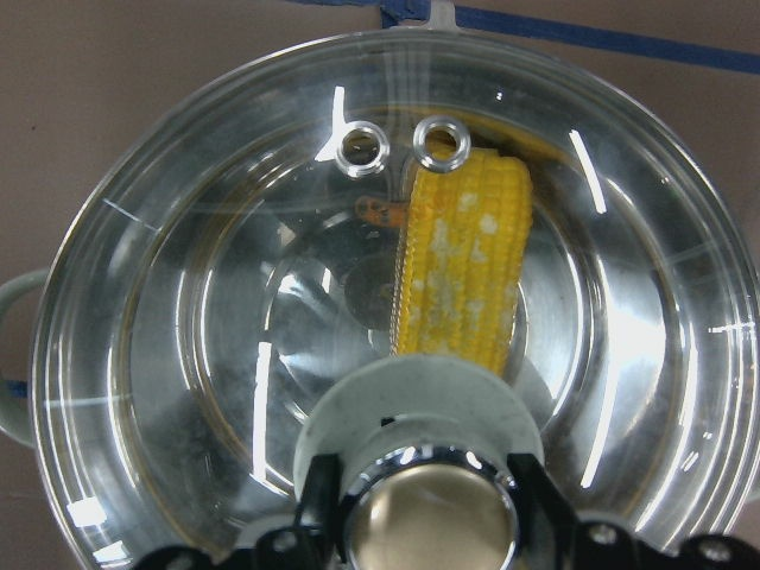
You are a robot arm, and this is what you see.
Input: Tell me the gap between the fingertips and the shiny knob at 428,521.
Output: 3.1 cm
